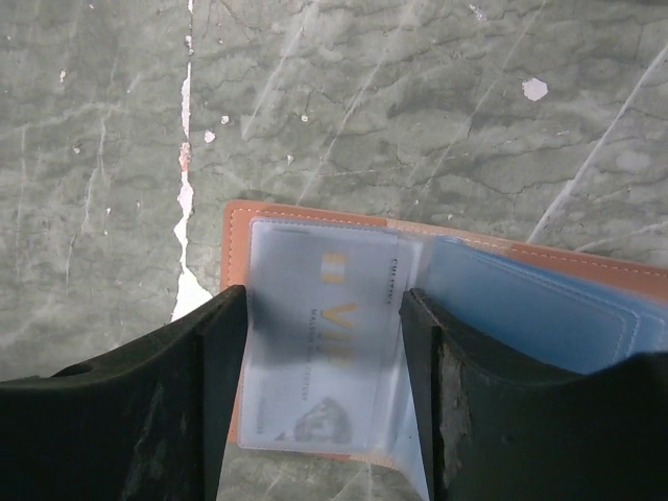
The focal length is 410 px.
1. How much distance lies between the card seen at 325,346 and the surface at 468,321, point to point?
Around 5.5 cm, point to point.
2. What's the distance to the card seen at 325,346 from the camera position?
I'd estimate 15.6 cm.
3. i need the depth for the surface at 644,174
13.3 cm from the camera.
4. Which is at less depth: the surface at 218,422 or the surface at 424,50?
The closer one is the surface at 218,422.
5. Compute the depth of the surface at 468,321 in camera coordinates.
Maybe 13.0 cm.
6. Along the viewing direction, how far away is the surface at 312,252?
It's roughly 14.7 cm from the lens.
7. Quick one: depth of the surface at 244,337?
It's 14.1 cm away.
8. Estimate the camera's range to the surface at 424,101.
Roughly 13.6 cm.
